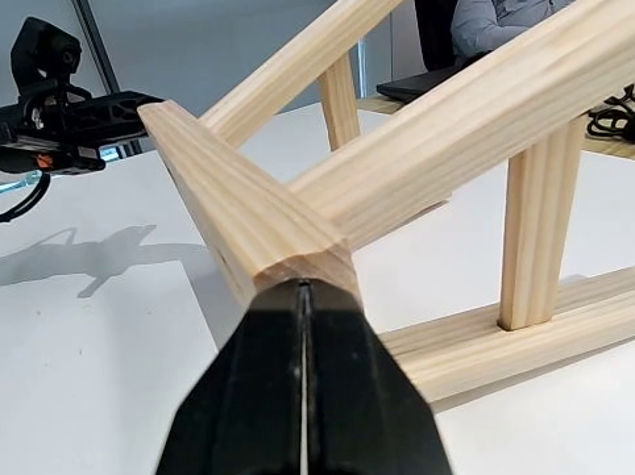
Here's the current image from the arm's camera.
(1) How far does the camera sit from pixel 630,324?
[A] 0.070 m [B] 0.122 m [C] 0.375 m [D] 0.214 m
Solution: D
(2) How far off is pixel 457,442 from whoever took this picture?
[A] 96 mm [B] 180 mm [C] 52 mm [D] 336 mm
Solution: B
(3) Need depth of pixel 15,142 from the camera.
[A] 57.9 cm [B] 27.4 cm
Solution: B
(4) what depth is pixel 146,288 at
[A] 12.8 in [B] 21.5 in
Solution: A
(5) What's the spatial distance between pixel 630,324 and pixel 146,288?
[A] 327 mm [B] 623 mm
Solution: A
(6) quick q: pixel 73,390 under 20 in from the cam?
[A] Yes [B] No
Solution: A
